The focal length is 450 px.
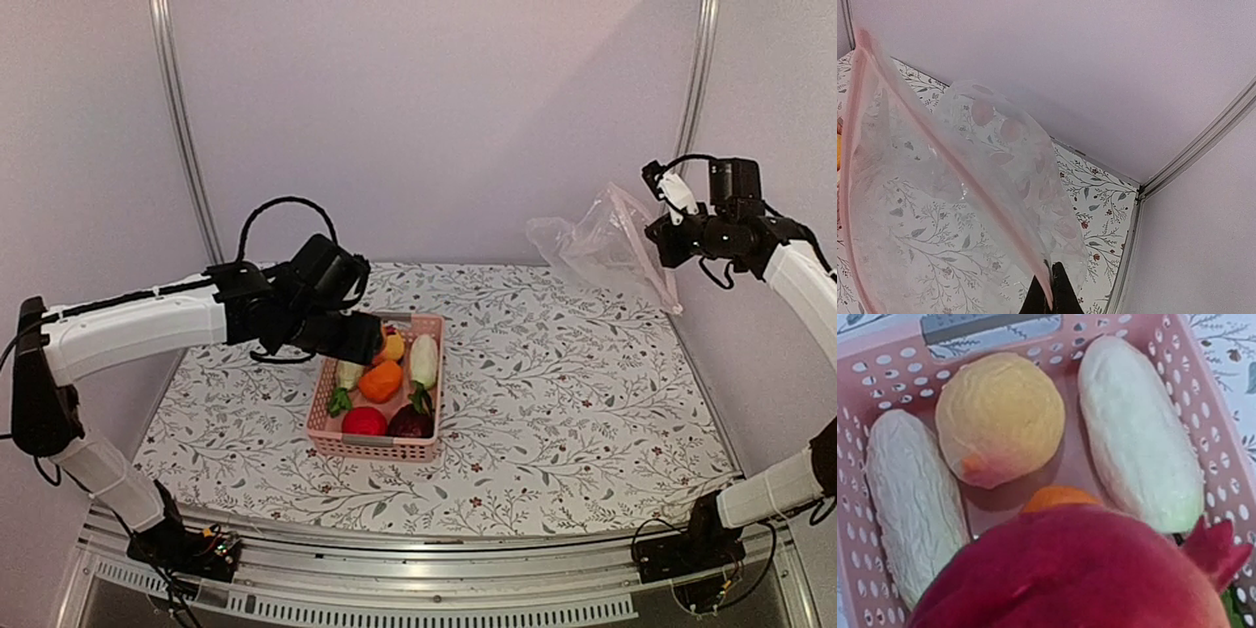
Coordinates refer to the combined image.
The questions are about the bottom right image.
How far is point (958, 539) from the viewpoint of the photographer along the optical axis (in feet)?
0.786

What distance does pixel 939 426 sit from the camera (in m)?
0.242

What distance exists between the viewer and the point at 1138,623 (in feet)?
0.219

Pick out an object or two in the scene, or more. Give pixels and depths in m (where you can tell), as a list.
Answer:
- pink basket (848, 417): 0.252 m
- yellow-orange fruit (999, 417): 0.232 m
- orange (1061, 499)

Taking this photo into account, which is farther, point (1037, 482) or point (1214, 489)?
point (1037, 482)

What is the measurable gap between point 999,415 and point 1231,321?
0.738 feet

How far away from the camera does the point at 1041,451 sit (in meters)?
0.244

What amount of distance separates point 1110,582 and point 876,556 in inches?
7.81

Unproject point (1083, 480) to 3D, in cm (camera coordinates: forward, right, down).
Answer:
(29.3, 2.4, 0.6)

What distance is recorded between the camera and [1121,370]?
259 mm

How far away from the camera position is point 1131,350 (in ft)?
0.870

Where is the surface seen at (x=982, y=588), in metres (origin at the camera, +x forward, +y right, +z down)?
(0.075, -0.011, 0.020)

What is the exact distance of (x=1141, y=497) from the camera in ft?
0.792

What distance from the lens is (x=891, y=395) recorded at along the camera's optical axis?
0.270m

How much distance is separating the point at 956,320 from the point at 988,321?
0.018 metres

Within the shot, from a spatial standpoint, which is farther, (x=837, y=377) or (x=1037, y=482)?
(x=1037, y=482)

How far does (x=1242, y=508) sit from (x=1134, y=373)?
0.099m

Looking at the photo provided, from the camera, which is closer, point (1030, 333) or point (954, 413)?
point (954, 413)
